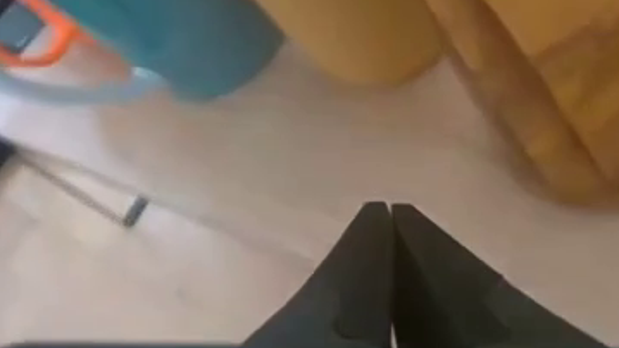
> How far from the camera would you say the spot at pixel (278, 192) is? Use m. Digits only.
0.222
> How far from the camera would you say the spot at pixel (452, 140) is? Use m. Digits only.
0.198
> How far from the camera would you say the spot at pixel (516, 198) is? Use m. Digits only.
0.179
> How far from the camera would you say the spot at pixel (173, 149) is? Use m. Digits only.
0.259
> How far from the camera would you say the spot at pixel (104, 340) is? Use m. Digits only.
0.416
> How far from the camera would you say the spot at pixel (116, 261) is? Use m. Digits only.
0.448
